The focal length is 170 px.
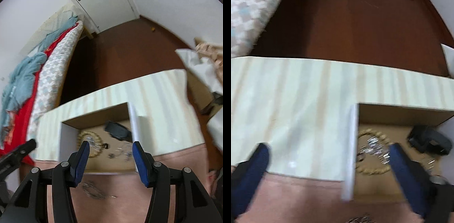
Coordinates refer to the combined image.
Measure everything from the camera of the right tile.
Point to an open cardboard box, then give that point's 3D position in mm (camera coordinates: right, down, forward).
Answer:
(383,187), at (65, 119, 247)

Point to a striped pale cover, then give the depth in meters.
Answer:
[285, 97], 0.286 meters

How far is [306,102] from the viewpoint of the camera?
286 mm

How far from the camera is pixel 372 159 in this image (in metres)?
0.261

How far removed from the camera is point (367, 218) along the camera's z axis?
0.745ft

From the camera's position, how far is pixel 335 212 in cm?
22.7

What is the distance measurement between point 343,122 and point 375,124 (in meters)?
0.053

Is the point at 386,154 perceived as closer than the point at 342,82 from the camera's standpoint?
Yes

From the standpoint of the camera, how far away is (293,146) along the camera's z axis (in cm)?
25.6

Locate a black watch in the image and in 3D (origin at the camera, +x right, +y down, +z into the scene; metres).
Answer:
[431,140], at (0.133, 0.044, 0.232)

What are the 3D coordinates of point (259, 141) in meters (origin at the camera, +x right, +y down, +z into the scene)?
(-0.131, 0.050, 0.251)

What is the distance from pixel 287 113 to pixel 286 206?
0.149 meters

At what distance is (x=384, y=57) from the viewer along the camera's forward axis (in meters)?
0.927

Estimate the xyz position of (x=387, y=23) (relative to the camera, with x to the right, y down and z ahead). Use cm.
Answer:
(32.1, -59.7, 105.6)

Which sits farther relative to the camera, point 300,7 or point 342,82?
point 300,7

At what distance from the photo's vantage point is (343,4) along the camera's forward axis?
1.092 m

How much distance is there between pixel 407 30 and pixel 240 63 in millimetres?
1119

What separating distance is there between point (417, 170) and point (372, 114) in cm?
16.8

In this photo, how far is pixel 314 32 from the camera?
945mm

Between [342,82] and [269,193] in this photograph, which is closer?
[269,193]

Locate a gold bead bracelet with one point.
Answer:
(372,171)
